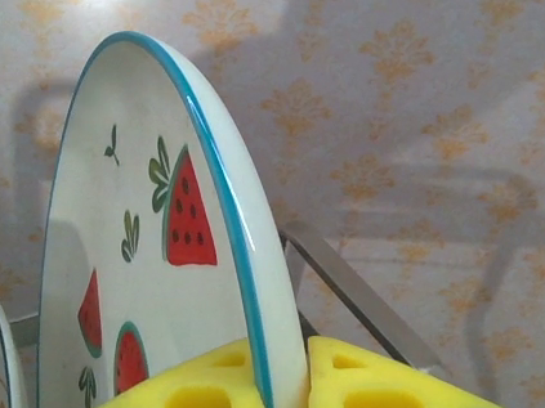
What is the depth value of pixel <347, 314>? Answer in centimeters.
55.8 centimeters
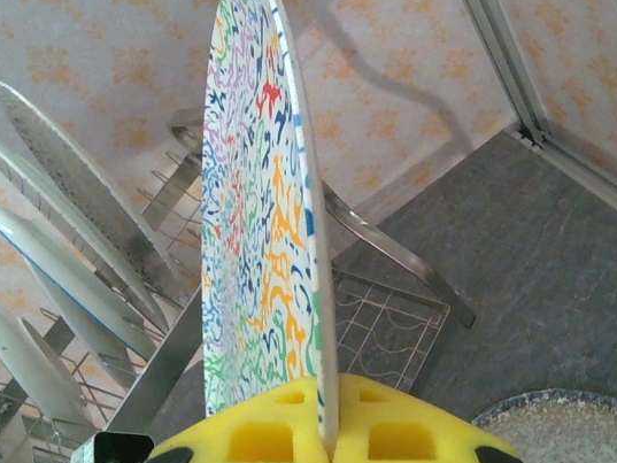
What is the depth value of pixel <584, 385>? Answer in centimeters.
47.4 centimeters
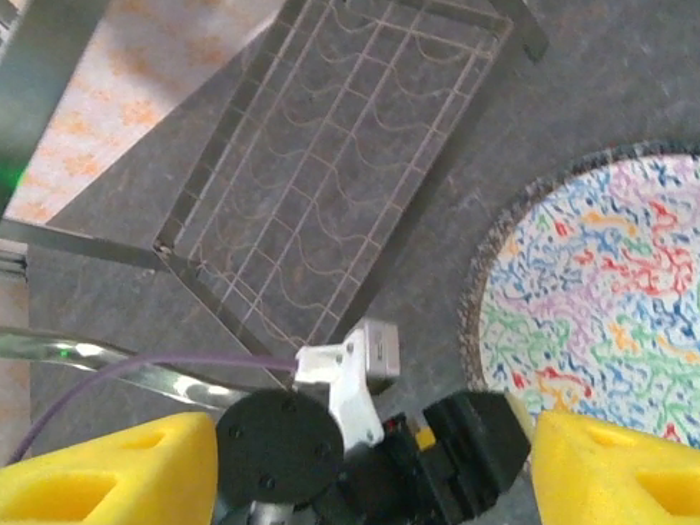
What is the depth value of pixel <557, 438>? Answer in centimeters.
8.2 centimeters
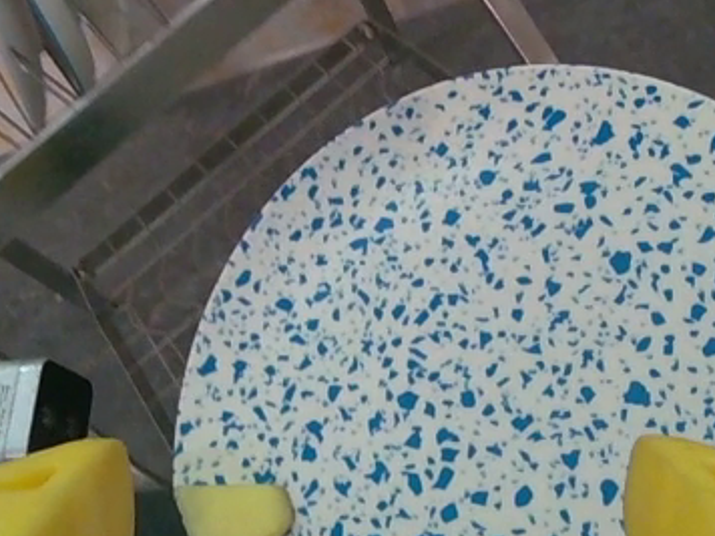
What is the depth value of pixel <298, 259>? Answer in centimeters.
31.6 centimeters
